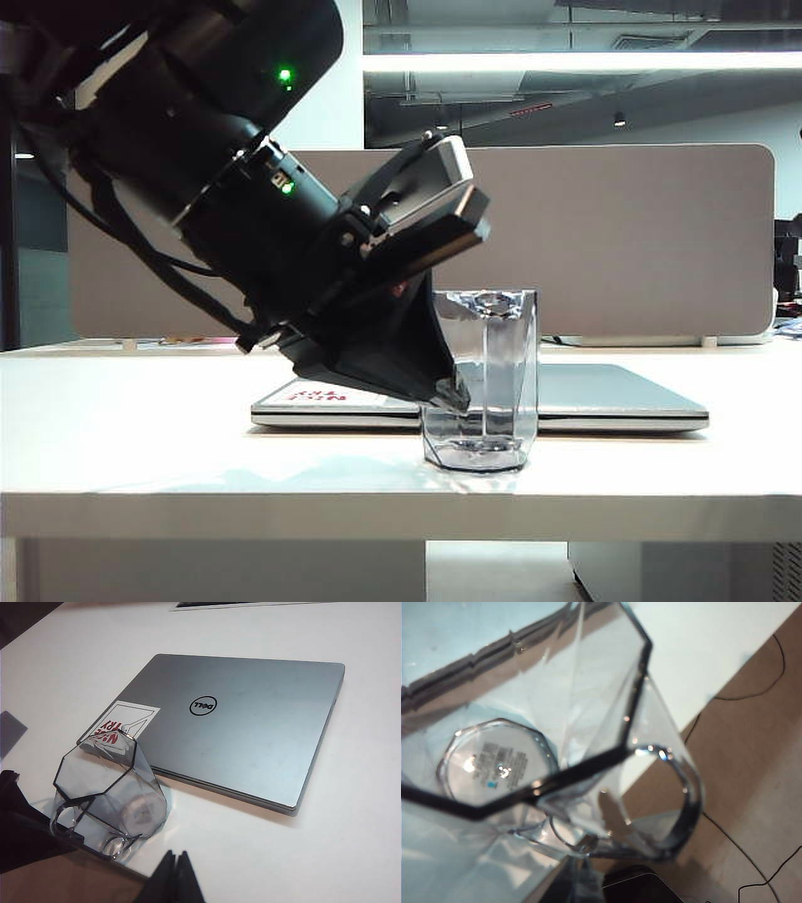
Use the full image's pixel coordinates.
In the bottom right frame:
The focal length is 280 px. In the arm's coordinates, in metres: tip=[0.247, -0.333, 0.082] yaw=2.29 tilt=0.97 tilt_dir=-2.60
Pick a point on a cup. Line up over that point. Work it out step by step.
Cup: pixel (589, 696)
Spot straight below the gripper: (560, 874)
Error right in the image ≈ 0.009 m
Error up in the image ≈ 0.105 m
Image right, in the arm's axes = (cos(yaw), sin(yaw)) = (cos(2.29), sin(2.29)) = (-0.659, 0.752)
Image up, in the arm's axes = (-sin(yaw), cos(yaw)) = (-0.752, -0.659)
Move = error right × image right + error up × image up = 0.009 × (-0.659, 0.752) + 0.105 × (-0.752, -0.659) = (-0.085, -0.062) m
New position = tip + move = (0.247, -0.333) + (-0.085, -0.062) = (0.162, -0.395) m
Length of the move = √((-0.085)² + (-0.062)²) = 0.105 m
Lined up before the move (within 0.02 m)? 0.105 ≥ 0.02, so no
